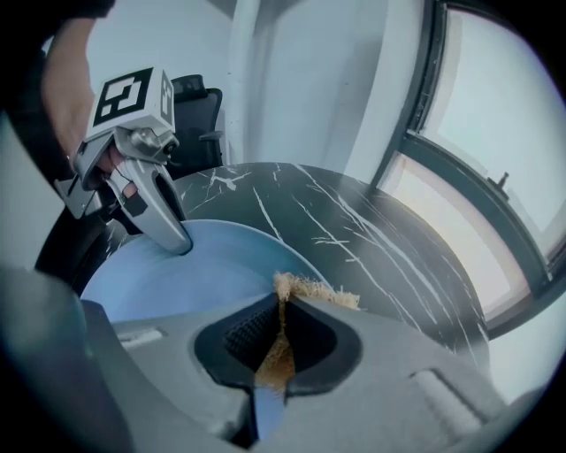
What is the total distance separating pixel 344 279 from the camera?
0.142 metres

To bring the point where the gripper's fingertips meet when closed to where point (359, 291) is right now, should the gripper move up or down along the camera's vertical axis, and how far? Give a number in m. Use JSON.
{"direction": "down", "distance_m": 0.022}

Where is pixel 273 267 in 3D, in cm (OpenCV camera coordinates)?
(-1.0, 4.0, 12.6)

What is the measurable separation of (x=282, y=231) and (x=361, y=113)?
0.393 m

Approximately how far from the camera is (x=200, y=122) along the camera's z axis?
65.9cm

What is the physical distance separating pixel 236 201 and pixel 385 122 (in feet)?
1.746

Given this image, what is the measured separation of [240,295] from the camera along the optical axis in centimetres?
11.9

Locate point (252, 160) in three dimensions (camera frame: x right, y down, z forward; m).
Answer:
(-0.269, -0.555, 1.047)

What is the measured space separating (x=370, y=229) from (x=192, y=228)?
0.875ft

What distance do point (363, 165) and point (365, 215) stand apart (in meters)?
0.305

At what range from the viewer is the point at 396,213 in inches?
10.64

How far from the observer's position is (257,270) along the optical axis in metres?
0.128

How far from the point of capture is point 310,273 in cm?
12.0

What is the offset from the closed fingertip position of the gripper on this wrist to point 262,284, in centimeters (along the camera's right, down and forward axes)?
(-1.5, 0.5, 2.0)

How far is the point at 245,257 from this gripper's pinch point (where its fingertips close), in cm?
4.6

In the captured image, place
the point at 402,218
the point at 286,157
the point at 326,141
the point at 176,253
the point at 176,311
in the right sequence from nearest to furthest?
the point at 176,311 → the point at 176,253 → the point at 402,218 → the point at 326,141 → the point at 286,157

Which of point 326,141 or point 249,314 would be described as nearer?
point 249,314

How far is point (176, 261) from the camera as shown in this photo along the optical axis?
0.120 metres

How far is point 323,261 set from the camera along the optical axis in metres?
0.157

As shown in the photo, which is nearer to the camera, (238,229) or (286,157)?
(238,229)

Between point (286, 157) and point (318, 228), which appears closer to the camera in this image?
point (318, 228)

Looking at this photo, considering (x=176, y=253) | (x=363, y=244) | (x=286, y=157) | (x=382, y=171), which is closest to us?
(x=176, y=253)

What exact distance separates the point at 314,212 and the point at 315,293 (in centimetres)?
14.4

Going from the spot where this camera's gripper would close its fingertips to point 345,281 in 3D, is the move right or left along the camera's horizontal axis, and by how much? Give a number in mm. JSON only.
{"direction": "right", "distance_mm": 78}

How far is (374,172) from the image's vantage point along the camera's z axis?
503 mm

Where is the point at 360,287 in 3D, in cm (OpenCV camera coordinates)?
(8.9, 7.2, 13.6)

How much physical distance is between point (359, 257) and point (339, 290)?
0.201ft
